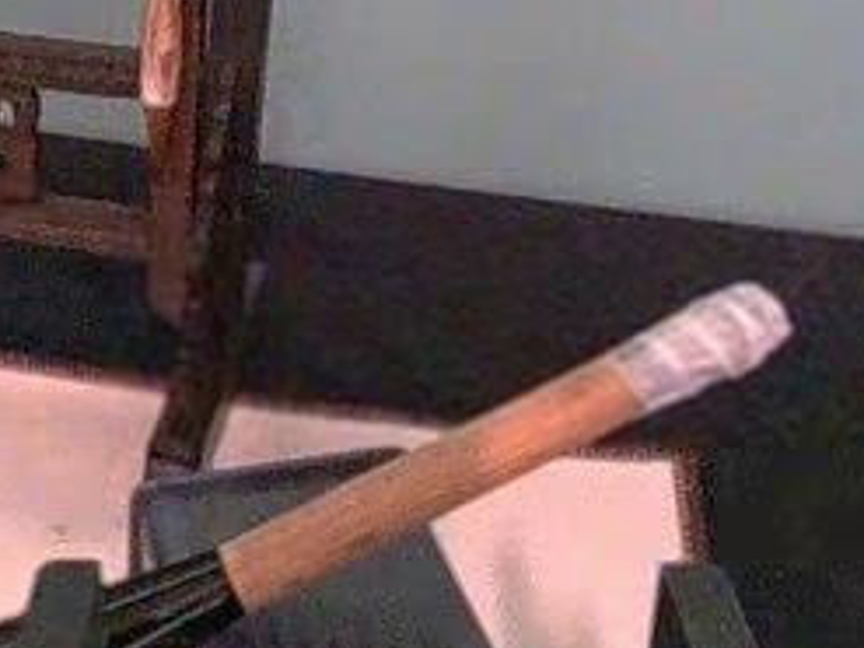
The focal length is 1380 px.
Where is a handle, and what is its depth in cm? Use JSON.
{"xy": [732, 327], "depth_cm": 25.8}
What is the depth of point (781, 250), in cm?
50.6
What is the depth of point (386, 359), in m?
0.426
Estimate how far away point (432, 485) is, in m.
0.252
